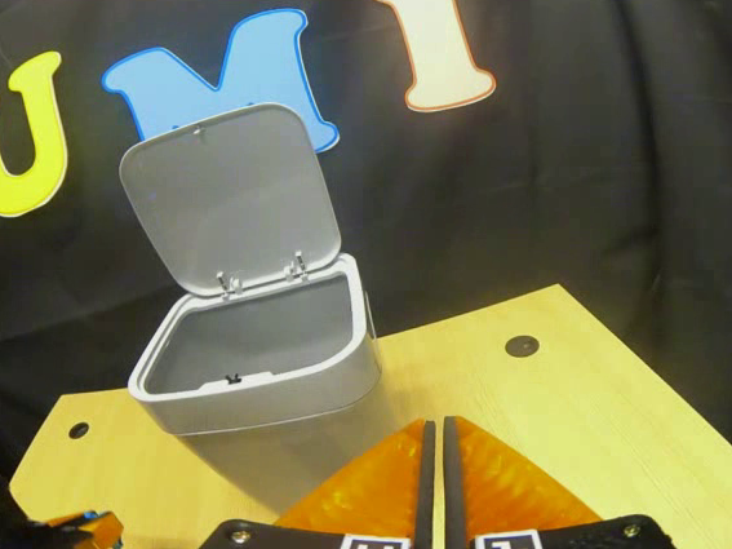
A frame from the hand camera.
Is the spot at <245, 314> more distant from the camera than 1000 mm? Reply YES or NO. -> NO
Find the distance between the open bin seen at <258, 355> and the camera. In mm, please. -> 487 mm
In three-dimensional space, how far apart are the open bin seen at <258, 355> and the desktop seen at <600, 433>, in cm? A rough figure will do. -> 44 cm
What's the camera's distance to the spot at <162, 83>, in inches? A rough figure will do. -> 23 in
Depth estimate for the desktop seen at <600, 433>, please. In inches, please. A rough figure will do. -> 17 in
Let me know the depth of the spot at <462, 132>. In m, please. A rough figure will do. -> 0.69 m
